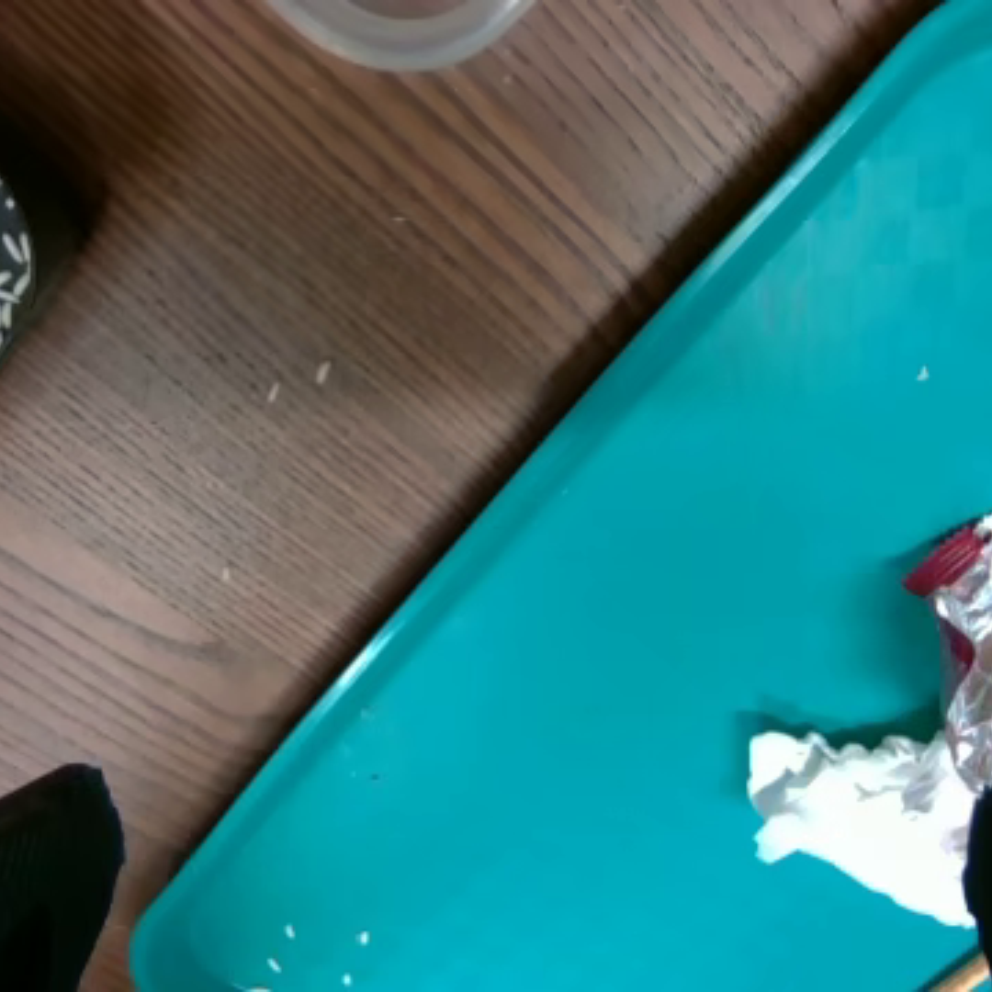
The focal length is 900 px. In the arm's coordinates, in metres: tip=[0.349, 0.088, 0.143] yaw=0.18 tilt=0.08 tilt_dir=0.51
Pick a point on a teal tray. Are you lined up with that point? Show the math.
Teal tray: pixel (987, 326)
Spot straight below the gripper: (501, 386)
Offset right in the picture ~ 0.125 m
Offset up in the picture ~ 0.016 m
Picture right, in the arm's axes = (cos(yaw), sin(yaw)) = (cos(0.18), sin(0.18)) = (0.984, 0.179)
Picture up, in the arm's axes = (-sin(yaw), cos(yaw)) = (-0.179, 0.984)
Move = offset right * picture right + offset up * picture up = 0.125 * (0.984, 0.179) + 0.016 * (-0.179, 0.984) = (0.120, 0.038) m
New position = tip + move = (0.349, 0.088) + (0.120, 0.038) = (0.469, 0.126) m
Length of the move = sqrt(0.120**2 + 0.038**2) = 0.126 m
Lined up (within 0.02 m)? 0.126 >= 0.02, so no
